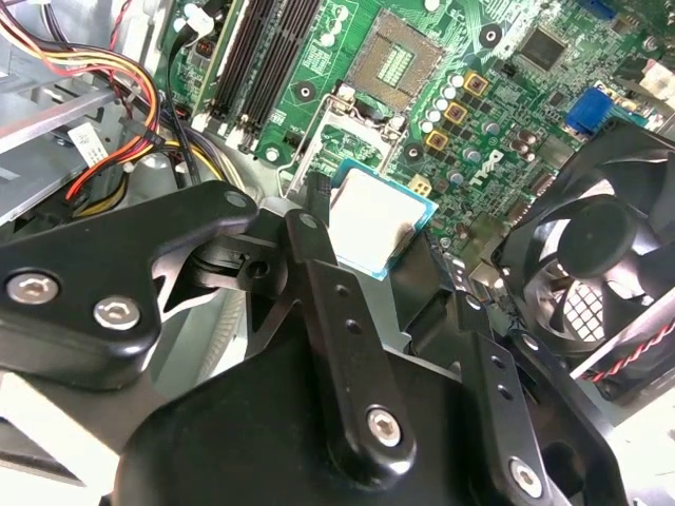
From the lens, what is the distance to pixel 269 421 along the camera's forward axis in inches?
2.45

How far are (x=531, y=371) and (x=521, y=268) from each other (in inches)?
4.86

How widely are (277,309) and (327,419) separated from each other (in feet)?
0.124

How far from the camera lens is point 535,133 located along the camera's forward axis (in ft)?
0.831

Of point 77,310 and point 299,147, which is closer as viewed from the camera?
point 77,310

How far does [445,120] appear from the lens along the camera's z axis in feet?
0.821

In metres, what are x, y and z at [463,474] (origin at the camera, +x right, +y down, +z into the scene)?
(0.021, 0.038, 0.070)

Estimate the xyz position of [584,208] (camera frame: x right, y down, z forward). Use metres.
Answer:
(0.113, -0.019, 0.189)

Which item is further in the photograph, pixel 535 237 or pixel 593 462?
pixel 535 237

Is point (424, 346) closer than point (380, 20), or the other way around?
point (424, 346)

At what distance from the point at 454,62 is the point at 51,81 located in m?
0.233

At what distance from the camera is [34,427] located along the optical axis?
2.39 inches

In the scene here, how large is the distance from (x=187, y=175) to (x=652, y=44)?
284 millimetres

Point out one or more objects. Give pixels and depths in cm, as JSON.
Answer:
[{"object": "cpu", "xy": [374, 220], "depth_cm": 14.9}, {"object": "black fan", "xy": [601, 254], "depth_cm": 17.1}, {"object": "open socket", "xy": [398, 55], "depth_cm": 22.9}]

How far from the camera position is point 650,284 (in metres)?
0.155

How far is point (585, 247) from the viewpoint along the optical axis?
180 mm

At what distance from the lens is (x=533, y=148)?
257 millimetres

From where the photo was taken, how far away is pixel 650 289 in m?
0.154
